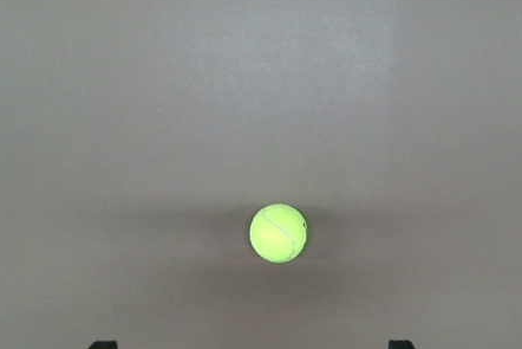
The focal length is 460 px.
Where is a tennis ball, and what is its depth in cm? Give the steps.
Location: (280, 234)
Opposite edges: (278, 204), (278, 263)
Size in the image = 263 − 204 = 59 px
True size ≈ 6.2 cm
Depth = focal length × true size ÷ size in the image = 460 × 6.2 ÷ 59 = 48.3 cm
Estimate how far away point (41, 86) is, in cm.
53.1
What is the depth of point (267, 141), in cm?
54.0
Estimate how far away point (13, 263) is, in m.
0.566
